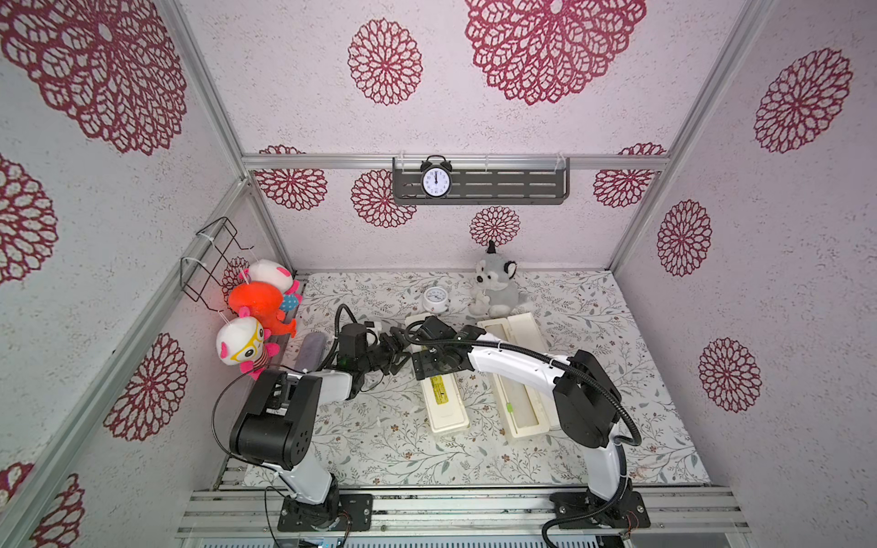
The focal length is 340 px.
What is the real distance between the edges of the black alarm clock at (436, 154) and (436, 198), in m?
0.126
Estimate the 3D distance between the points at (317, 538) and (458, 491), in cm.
32.4
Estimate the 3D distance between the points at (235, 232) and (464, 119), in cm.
66.0
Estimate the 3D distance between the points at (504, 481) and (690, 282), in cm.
71.9
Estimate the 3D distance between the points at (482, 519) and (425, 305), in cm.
61.5
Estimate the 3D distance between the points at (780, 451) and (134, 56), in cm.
146.0
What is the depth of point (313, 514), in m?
0.691
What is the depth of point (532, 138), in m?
0.918
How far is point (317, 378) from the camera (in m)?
0.517
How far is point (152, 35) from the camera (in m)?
0.671
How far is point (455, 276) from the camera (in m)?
1.235
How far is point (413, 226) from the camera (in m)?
1.144
